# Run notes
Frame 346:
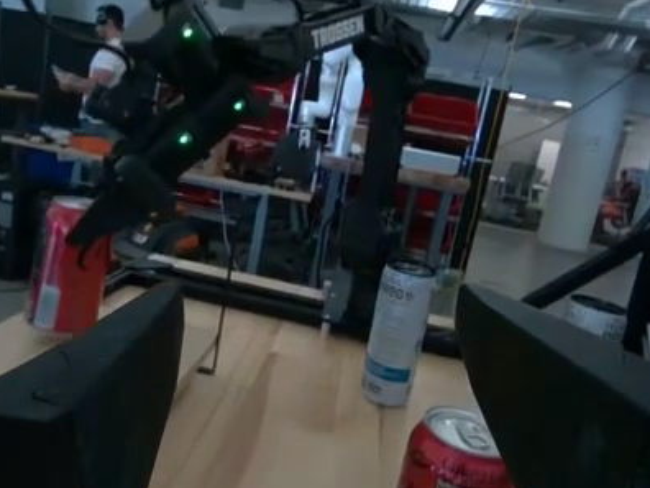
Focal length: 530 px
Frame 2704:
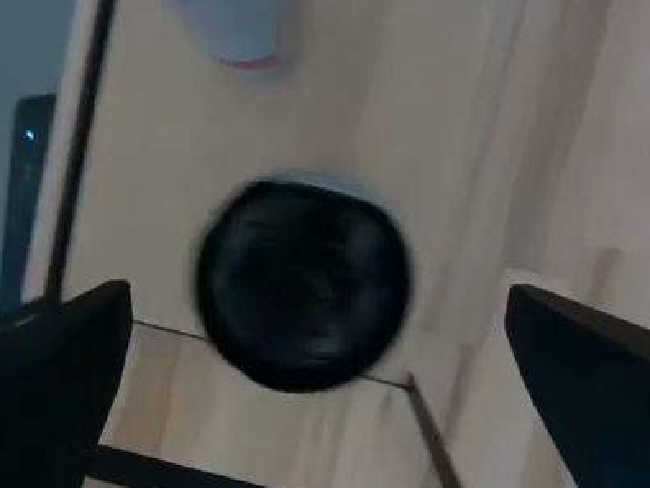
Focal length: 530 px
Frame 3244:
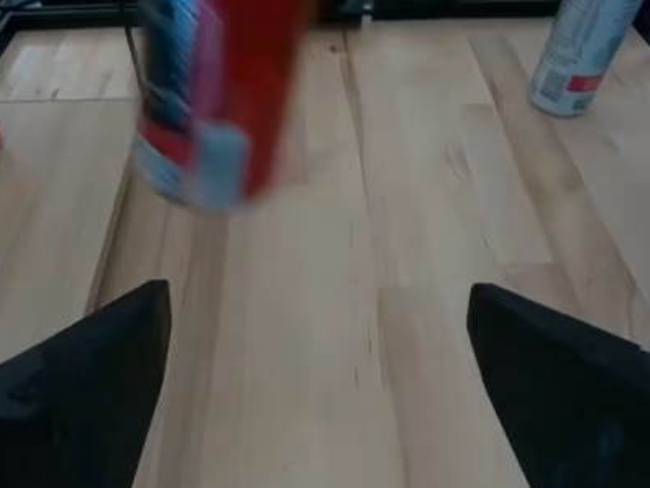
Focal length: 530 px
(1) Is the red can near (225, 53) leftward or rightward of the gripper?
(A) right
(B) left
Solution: B
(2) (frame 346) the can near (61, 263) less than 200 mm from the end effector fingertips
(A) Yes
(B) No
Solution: B
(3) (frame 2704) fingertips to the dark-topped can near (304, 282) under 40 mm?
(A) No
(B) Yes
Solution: B
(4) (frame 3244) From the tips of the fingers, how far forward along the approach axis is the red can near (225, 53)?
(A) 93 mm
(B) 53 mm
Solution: A
